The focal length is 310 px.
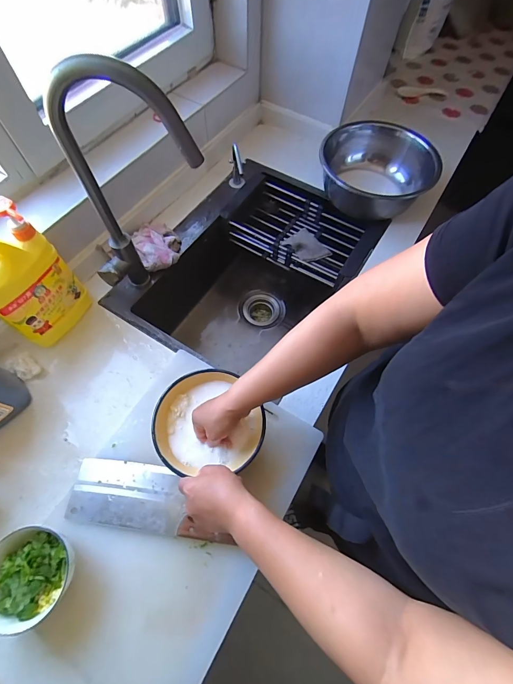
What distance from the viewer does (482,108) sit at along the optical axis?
3.175 feet

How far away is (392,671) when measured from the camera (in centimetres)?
24.1

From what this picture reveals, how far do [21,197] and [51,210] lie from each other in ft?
0.176

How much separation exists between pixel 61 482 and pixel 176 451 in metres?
0.206

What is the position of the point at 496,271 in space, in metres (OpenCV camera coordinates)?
(0.169, -0.050, 0.223)

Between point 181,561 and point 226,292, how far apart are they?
28.35 inches

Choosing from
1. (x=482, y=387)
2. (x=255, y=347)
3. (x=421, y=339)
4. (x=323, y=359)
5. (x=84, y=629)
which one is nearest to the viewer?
(x=482, y=387)

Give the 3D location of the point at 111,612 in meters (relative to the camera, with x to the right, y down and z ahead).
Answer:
(-0.210, 0.390, 0.449)

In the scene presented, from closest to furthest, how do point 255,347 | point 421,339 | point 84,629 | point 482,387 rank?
point 482,387 < point 421,339 < point 84,629 < point 255,347

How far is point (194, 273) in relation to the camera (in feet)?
3.109

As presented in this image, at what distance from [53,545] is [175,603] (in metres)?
0.193

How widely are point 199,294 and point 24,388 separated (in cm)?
53.4

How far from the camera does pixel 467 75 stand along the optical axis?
3.387 feet

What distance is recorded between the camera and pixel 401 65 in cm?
99.6

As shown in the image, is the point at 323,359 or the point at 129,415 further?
the point at 129,415

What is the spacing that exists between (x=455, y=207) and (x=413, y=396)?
145.8 cm

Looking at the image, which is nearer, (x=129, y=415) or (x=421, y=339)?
(x=421, y=339)

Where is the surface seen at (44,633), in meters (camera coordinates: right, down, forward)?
(-0.298, 0.411, 0.437)

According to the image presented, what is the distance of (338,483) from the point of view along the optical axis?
425 mm

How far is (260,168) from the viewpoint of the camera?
2.901ft

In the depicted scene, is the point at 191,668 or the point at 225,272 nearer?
the point at 191,668

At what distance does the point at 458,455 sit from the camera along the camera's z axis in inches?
8.36

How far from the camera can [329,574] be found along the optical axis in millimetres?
303
